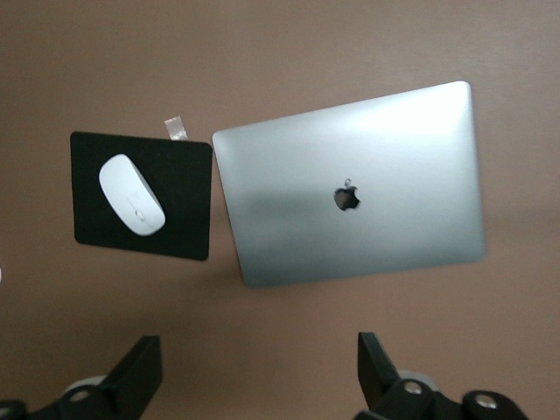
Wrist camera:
1. Quick one: depth of pixel [345, 319]?
About 18.0 in
2. Estimate how far from the lens pixel [246, 99] is.
About 16.5 in
3. Depth of pixel [24, 122] from the viewer?
About 18.6 in
4. Find the depth of pixel [32, 120].
About 18.5 in
5. how far away is pixel [67, 209] from the camera in this shot
About 19.3 in
6. What depth does the camera see pixel [270, 348] at?
About 19.0 in
